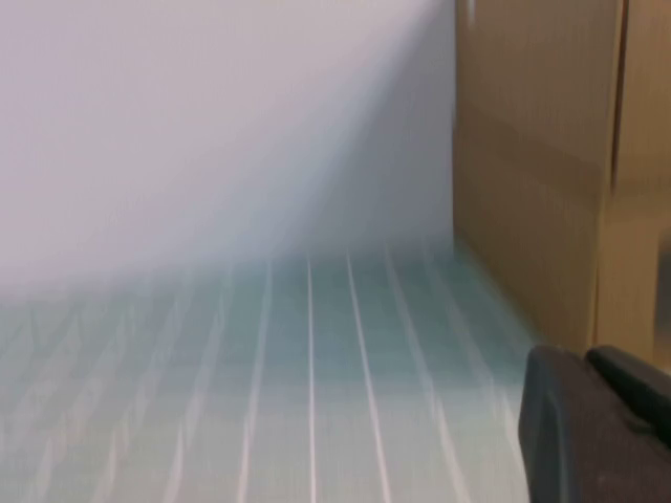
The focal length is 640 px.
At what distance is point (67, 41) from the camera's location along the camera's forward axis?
591mm

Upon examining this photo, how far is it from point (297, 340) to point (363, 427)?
0.442 ft

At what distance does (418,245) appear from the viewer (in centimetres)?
70.3

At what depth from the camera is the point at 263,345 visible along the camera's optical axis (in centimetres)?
54.1

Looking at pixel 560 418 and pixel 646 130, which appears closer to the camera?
pixel 560 418

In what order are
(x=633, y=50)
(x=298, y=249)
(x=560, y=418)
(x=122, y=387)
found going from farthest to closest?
1. (x=298, y=249)
2. (x=122, y=387)
3. (x=633, y=50)
4. (x=560, y=418)

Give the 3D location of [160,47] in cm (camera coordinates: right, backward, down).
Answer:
(-16.5, -60.1, -19.7)

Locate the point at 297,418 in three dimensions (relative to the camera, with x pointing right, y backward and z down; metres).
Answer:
(-0.028, -0.441, 0.111)

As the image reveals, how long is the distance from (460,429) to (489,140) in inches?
10.25

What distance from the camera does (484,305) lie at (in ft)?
1.88

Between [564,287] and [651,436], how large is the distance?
396 mm

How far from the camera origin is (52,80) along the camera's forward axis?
1.980 ft

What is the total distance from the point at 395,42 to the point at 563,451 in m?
0.59

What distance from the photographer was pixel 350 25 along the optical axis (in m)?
0.61

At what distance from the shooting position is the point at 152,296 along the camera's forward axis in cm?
65.2

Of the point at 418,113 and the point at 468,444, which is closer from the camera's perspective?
the point at 468,444

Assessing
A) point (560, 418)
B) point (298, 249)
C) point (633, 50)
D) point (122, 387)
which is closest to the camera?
point (560, 418)

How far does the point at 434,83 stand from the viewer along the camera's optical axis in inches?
25.12

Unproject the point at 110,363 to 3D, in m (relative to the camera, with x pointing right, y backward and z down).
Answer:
(-0.188, -0.532, 0.087)

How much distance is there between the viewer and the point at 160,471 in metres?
0.40

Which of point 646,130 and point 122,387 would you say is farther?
point 122,387

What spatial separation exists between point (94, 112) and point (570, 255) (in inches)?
17.84

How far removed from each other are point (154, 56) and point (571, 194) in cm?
40.0
